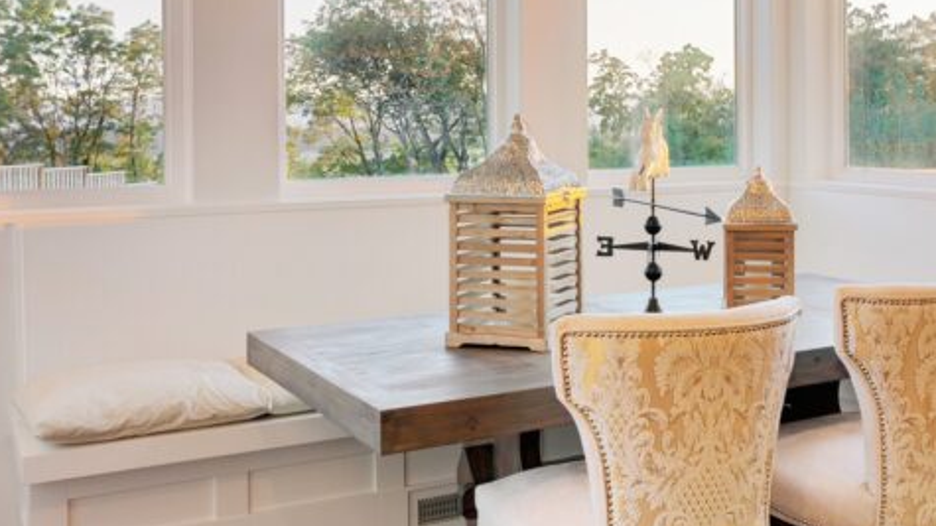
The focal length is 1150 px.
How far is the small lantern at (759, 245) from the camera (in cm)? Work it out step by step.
Opposite edges: (760, 167), (760, 302)
True size ≈ 33.1 cm
Size in the image = 302 - 167 = 135 px
Depth = focal length · true size / size in the image = 1150 · 33.1 / 135 = 282.0 cm
